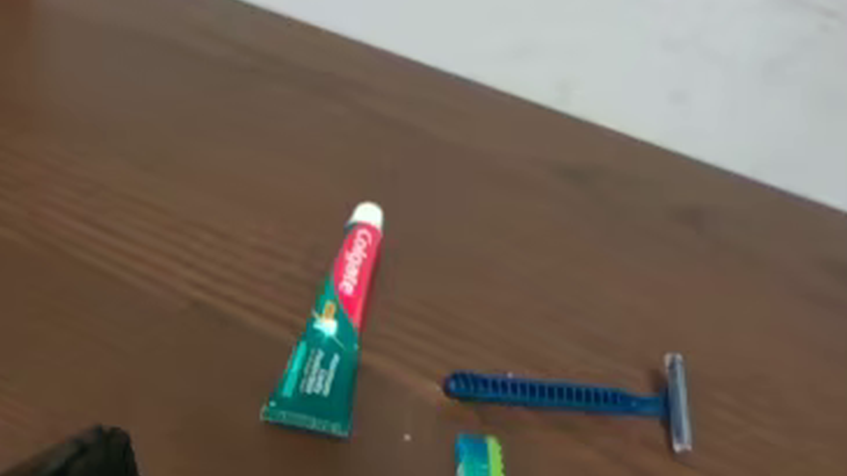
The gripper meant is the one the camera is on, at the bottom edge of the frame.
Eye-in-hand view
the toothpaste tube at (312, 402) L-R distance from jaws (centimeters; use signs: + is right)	-6.5
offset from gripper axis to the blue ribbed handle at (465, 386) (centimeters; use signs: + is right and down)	-0.6, 14.9
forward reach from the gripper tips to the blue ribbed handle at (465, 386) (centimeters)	19.0
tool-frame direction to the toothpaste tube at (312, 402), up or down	down
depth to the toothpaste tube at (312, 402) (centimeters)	29.7
